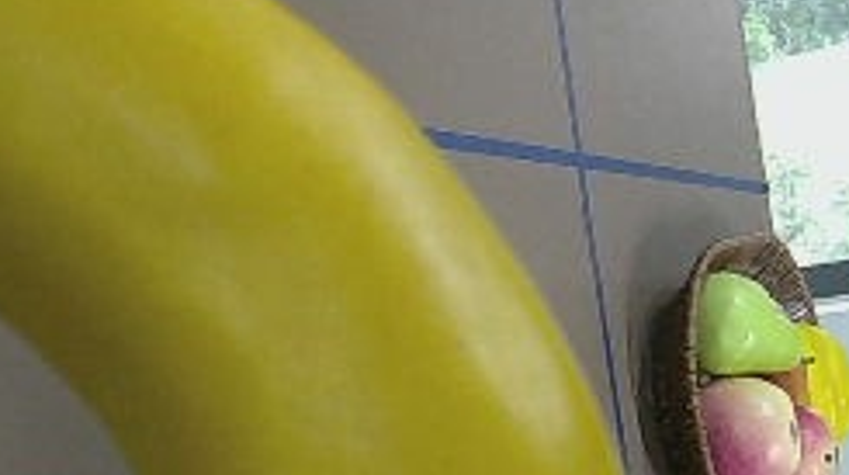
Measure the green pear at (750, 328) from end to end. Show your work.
Real size ≈ 6.4 cm
Edge pixels: (750, 279), (750, 372)
Size in the image = 372 - 279 = 93 px
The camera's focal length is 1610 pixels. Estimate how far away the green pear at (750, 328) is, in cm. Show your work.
Depth = focal length * real size / size in the image = 1610 * 6.4 / 93 = 110.8 cm
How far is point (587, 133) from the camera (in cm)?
105.6
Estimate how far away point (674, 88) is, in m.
1.212
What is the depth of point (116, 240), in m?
0.142
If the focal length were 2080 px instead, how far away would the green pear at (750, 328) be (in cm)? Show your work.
Depth = focal length * real size / size in the image = 2080 * 6.4 / 93 = 143.1 cm
